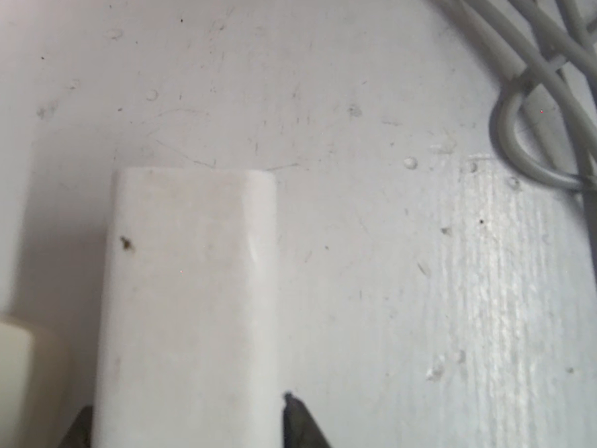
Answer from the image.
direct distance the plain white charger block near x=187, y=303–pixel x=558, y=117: 13.1 centimeters
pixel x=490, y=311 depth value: 14.2 centimeters
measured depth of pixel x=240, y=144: 13.6 centimeters
